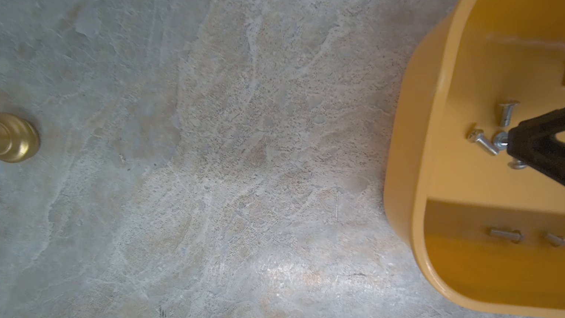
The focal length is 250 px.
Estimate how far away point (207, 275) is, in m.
0.188
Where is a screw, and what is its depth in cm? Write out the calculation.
Pixel: (475, 136)
Endpoints: (470, 132), (497, 148)
Span in the image = √((497 − 470)² + (148 − 132)²) = 31 px
Physical span ≈ 2.3 cm
Depth = focal length × physical span / span in the image = 250 × 2.3 / 31 = 18.5 cm
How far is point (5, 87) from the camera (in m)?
0.159
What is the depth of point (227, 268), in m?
0.187
